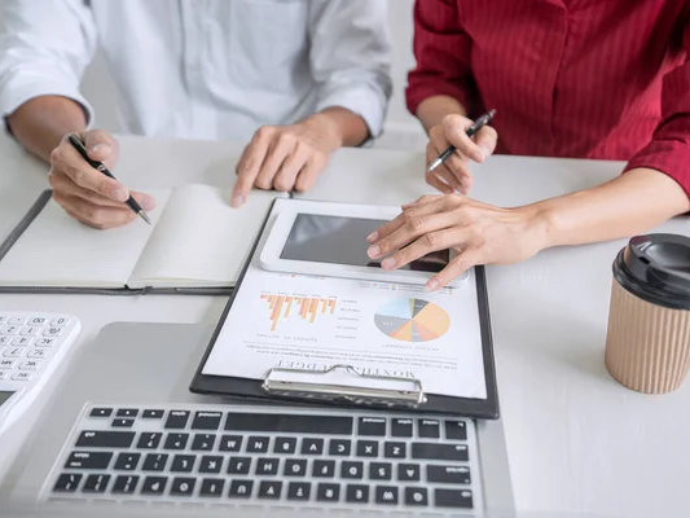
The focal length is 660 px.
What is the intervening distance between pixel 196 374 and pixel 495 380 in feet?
0.82

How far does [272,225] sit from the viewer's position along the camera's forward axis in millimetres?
750

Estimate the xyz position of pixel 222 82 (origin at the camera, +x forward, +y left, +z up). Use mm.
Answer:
(1269, 237, 340)

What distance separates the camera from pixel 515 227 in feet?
2.31

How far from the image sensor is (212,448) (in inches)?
19.7

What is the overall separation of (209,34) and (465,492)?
39.4 inches

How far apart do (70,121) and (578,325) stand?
793 mm

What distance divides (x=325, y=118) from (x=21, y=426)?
0.65 metres

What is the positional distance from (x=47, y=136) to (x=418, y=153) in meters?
0.54

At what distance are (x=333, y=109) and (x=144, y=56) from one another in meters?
0.39

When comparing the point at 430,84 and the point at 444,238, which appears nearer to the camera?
the point at 444,238

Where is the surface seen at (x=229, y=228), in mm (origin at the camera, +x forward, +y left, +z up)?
(762, 133, 35)

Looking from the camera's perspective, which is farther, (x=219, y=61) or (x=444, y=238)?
(x=219, y=61)

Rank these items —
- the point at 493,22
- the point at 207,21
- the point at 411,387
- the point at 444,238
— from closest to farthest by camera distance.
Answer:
the point at 411,387
the point at 444,238
the point at 493,22
the point at 207,21

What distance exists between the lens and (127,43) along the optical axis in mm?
1219

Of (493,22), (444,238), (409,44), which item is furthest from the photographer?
(409,44)

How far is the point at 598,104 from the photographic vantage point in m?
1.02

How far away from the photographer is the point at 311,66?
1294mm

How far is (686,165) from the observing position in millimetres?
780

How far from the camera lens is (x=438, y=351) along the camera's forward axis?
0.57 m

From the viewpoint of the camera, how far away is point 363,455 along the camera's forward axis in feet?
1.62

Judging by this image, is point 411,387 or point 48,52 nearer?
point 411,387

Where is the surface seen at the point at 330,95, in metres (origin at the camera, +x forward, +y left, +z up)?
(1.16, 0.03, 0.29)
